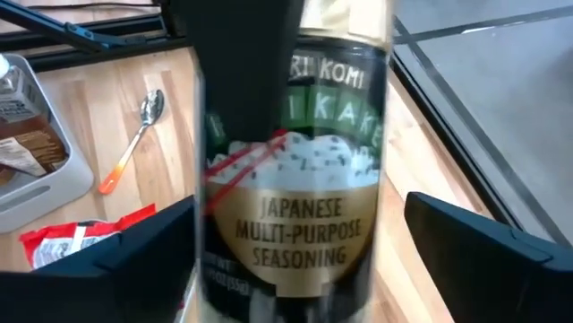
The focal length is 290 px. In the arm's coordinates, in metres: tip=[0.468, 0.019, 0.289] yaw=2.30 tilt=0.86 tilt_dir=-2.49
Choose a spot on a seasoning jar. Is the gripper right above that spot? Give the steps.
Seasoning jar: at (304, 179)
Going straight down, the gripper lands at: (313, 209)
Offset right in the image ≈ -0.009 m
Offset up in the image ≈ -0.008 m, ignoring height (the point only appears above the landing spot because of the viewpoint)
Image right, in the arm's axes = (cos(yaw), sin(yaw)) = (cos(2.30), sin(2.30)) = (-0.666, 0.746)
Image up, in the arm's axes = (-sin(yaw), cos(yaw)) = (-0.746, -0.666)
Move = offset right * image right + offset up * image up = -0.009 * (-0.666, 0.746) + (-0.008) * (-0.746, -0.666) = (0.012, -0.001) m
New position = tip + move = (0.468, 0.019) + (0.012, -0.001) = (0.480, 0.018) m
Distance to move = sqrt(0.012^2 + (-0.001)^2) = 0.012 m
Lined up (within 0.02 m)? 0.012 < 0.02, so yes
